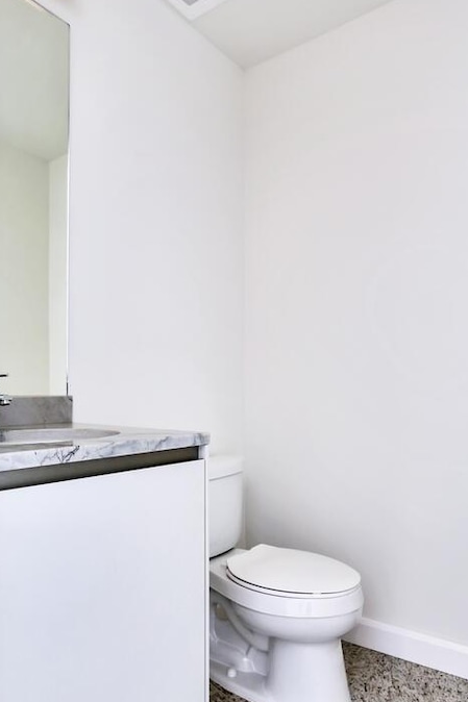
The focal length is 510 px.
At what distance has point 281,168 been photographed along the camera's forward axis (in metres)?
2.33

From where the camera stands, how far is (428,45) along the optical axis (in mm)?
1951

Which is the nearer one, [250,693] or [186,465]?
[186,465]

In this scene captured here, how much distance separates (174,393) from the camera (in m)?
2.01

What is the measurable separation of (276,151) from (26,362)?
1.45 m

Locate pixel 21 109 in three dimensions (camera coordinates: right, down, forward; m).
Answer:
(-0.62, -0.70, 1.64)

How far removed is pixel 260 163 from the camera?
7.94 feet

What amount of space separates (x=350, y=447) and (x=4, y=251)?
1387 millimetres

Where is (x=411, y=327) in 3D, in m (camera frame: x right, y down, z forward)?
(0.66, -0.08, 1.90)

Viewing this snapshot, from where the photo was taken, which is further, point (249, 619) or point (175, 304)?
point (175, 304)

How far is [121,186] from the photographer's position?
1.86 meters

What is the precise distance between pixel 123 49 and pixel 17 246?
0.83 m

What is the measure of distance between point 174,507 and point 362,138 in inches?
65.3

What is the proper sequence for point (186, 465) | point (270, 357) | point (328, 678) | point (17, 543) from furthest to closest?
point (270, 357) → point (328, 678) → point (186, 465) → point (17, 543)

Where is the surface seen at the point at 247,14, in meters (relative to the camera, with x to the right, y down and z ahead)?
(0.06, -1.29, 2.15)

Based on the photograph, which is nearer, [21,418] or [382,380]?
[21,418]

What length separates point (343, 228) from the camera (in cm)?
211

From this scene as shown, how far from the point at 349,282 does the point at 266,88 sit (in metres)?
1.00

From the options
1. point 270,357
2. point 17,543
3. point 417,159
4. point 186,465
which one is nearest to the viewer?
point 17,543

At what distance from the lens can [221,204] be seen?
7.61ft

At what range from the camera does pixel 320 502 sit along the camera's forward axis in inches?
81.6

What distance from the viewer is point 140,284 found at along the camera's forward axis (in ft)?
6.24

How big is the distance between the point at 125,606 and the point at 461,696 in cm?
128
